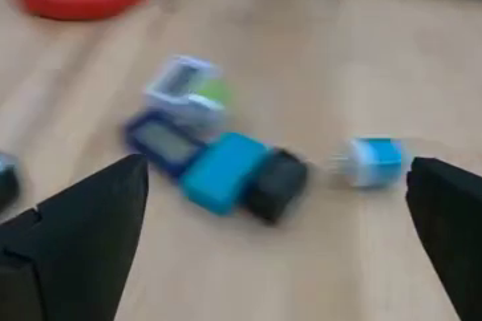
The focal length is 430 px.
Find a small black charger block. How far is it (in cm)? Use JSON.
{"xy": [279, 179], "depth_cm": 27.1}
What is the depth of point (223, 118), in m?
0.355
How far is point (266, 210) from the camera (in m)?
0.269
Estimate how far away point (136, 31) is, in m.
0.446
